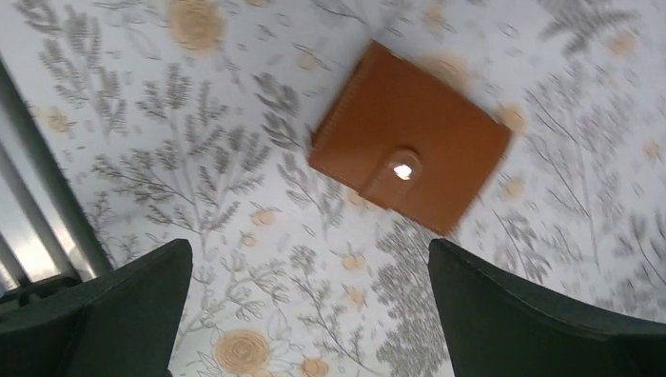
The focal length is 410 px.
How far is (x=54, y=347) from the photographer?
68 mm

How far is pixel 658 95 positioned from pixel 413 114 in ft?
0.561

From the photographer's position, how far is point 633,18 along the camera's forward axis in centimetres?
25.3

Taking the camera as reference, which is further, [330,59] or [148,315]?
[330,59]

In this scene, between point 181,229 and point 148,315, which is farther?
point 181,229

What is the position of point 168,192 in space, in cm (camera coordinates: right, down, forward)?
(-10.2, 0.3, 24.9)

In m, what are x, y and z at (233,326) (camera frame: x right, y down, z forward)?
(-0.070, 0.097, 0.285)

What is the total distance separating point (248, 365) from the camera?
0.297 metres

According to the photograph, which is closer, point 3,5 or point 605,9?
point 3,5

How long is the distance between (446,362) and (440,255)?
220 millimetres

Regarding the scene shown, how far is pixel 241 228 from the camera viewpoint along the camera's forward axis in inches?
10.34

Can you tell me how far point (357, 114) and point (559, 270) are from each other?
199 mm

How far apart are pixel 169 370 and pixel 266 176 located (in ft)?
0.536

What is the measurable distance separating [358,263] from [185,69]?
0.165m

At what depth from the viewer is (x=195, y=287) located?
0.272 meters

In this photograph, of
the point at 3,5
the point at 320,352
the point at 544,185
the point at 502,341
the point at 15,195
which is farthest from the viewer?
the point at 320,352

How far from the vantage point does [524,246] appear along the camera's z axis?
29.5cm

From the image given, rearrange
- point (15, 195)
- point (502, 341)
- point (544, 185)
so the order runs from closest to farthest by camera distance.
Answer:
point (502, 341) → point (15, 195) → point (544, 185)

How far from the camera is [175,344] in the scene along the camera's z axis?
0.283 meters

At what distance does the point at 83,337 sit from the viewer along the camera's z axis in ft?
0.252

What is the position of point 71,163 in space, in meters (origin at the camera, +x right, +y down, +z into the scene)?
(-0.156, -0.015, 0.236)

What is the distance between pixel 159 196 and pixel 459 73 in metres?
0.198

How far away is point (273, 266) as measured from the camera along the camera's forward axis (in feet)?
0.899
